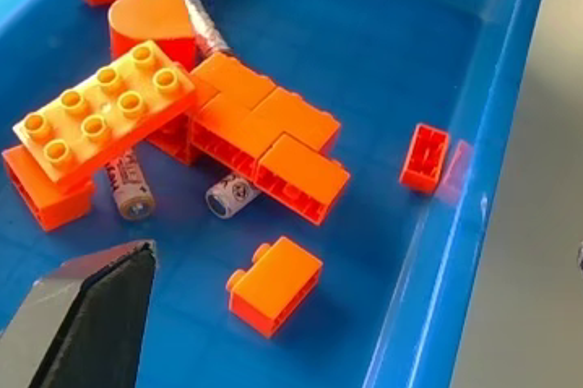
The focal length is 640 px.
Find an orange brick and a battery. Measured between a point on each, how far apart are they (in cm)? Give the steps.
Orange brick: pixel (283, 273), depth ≈ 21.5 cm
Battery: pixel (229, 195), depth ≈ 23.6 cm
Difference across the image ≈ 3.4 cm
Depth difference = 23.6 − 21.5 = 2.1 cm
Straight-line distance = √(difference across the image² + depth difference²) = √(3.4² + 2.1²) = 4.0 cm
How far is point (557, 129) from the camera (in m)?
0.32
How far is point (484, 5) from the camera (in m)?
0.34
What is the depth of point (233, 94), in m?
0.24
